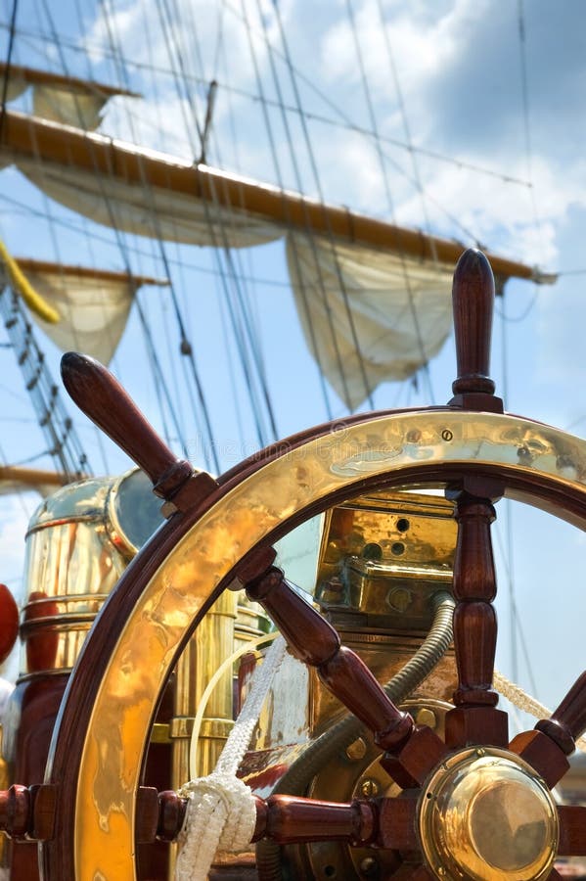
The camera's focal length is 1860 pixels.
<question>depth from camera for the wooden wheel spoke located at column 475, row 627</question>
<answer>2.49 m, roughly.</answer>
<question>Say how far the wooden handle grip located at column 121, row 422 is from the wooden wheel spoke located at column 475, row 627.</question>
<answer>They're about 0.55 m apart.</answer>
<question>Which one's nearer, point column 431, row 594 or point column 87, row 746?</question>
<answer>Looks like point column 87, row 746.</answer>
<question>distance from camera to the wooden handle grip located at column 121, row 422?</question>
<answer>Around 2.41 m.</answer>
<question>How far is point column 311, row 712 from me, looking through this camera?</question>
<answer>Around 2.75 m.</answer>
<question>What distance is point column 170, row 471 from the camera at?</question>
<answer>The camera is 2.40 m from point column 170, row 471.</answer>
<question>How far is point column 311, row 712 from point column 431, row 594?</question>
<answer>Around 0.27 m, point to point.</answer>
